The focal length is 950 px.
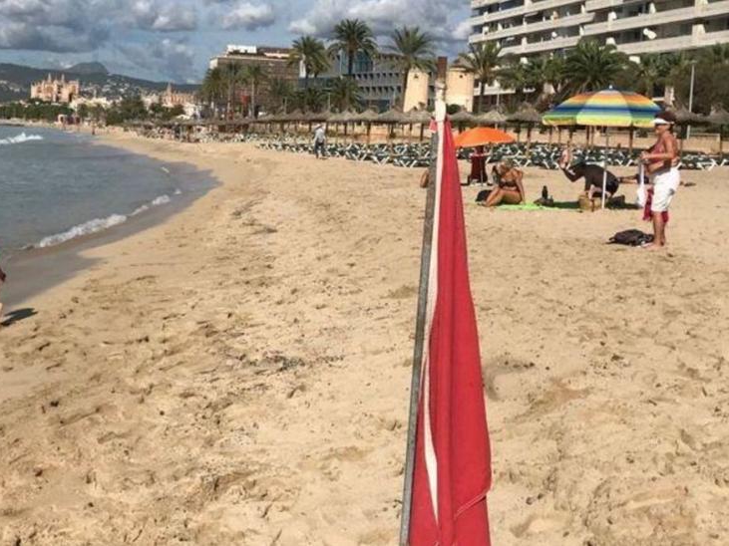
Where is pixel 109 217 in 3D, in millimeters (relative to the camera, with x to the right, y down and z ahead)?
(-5284, -1149, 19323)

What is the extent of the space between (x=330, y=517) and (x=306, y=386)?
176 cm

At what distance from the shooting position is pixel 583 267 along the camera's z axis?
9.21 meters

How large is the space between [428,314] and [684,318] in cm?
500

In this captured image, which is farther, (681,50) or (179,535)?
(681,50)

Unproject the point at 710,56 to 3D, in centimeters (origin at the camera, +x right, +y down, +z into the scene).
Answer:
(2253, -1422, 6508)

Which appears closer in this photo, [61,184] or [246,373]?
[246,373]

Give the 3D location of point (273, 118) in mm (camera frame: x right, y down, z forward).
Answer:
(-6369, -10873, 66448)

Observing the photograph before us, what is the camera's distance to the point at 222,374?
250 inches

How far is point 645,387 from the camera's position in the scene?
5.33m

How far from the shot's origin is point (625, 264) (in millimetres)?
9392

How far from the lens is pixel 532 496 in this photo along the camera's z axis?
166 inches

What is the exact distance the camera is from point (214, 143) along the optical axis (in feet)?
225

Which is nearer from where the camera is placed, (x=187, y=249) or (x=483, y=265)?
(x=483, y=265)

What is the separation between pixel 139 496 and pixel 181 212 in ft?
52.1

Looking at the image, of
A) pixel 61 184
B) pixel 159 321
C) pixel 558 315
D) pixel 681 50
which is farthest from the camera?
pixel 681 50

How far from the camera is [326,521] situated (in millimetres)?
4126

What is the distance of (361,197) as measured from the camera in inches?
739

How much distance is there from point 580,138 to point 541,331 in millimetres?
50853

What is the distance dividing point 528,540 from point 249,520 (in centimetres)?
118

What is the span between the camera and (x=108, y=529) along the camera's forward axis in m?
4.12

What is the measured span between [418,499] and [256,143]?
59.8 m

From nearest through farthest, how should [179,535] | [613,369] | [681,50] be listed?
[179,535], [613,369], [681,50]
